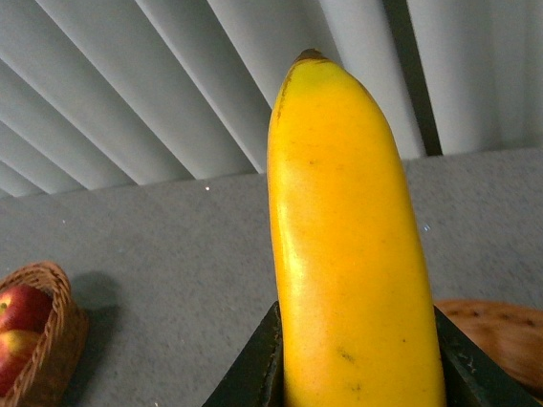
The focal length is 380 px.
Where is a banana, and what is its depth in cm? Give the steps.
Position in the image: (343, 228)
Edges: (274, 257), (422, 247)
Size in the image = √((422 - 274)² + (257 - 247)²) = 148 px
Real size ≈ 3.1 cm
Depth = focal length × real size / size in the image = 380 × 3.1 / 148 = 8.0 cm
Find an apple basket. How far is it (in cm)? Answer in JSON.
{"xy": [43, 382], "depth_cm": 38.5}
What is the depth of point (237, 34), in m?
0.37
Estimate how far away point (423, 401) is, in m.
0.07
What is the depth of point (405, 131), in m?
0.41
